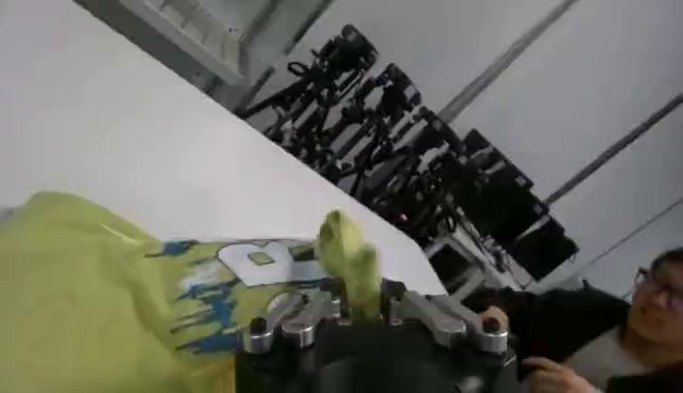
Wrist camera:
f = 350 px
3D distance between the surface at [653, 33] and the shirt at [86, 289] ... 2.81 metres
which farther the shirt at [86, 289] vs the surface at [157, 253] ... the surface at [157, 253]
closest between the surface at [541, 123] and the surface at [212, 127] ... the surface at [212, 127]
